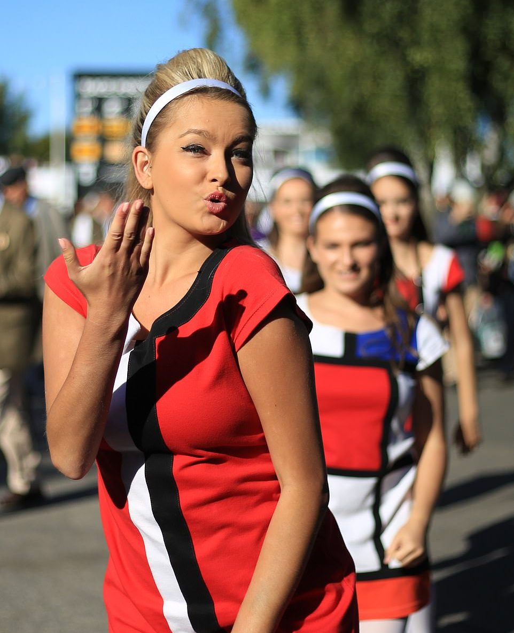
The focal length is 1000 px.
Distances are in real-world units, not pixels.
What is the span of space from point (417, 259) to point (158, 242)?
2.96 meters

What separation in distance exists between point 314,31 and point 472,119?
10.0 ft

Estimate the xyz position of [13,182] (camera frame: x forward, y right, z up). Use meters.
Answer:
(7.71, -1.88, 1.03)

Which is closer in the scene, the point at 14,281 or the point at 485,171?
the point at 14,281

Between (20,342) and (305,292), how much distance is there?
12.3 ft

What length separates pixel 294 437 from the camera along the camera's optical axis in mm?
1747

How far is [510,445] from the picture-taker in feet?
28.2

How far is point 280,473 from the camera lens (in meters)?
1.77

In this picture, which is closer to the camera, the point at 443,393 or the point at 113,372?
the point at 113,372

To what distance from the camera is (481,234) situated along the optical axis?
13641 millimetres

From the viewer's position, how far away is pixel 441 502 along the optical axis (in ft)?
22.3

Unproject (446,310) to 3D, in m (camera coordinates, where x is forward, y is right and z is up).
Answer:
(4.71, 0.90, 0.03)

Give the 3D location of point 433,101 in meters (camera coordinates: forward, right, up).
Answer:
(15.52, 2.74, 3.35)

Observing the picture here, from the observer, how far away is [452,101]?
1552cm

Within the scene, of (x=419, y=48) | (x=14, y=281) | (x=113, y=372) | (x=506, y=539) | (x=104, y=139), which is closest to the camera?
(x=113, y=372)

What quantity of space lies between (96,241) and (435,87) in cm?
1328

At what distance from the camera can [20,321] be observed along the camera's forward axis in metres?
7.04

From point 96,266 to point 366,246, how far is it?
1892mm

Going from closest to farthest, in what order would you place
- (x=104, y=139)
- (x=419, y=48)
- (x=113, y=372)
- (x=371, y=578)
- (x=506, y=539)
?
(x=113, y=372) < (x=371, y=578) < (x=506, y=539) < (x=419, y=48) < (x=104, y=139)

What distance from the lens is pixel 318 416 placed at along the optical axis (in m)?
1.80

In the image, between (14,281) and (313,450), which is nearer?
(313,450)

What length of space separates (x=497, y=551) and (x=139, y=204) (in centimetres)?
469

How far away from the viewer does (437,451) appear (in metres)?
3.21
